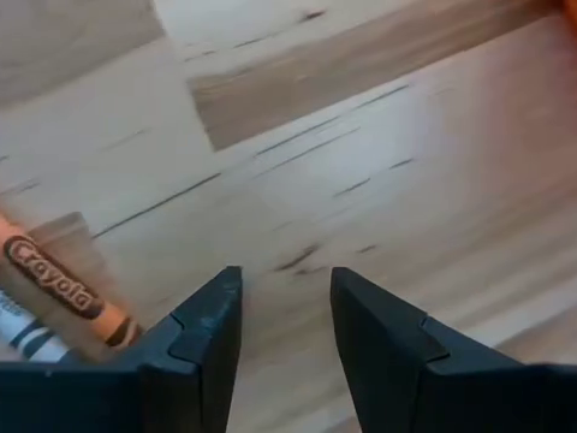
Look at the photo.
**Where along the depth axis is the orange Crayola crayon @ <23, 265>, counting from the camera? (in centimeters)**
9.4 cm

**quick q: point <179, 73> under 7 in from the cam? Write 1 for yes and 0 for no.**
1

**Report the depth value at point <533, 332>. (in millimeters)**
128 mm

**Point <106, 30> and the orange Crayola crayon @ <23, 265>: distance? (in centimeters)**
6.4 cm

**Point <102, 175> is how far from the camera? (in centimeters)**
9.9 cm

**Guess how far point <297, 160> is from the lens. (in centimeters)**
11.0 cm

